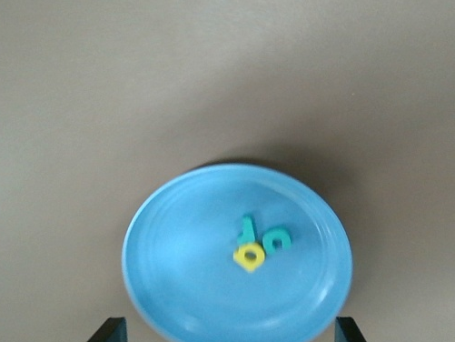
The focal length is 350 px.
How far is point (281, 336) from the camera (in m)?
0.34
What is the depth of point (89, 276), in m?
0.34
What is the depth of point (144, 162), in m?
0.30
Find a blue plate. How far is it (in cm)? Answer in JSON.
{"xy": [222, 309], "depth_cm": 33.9}
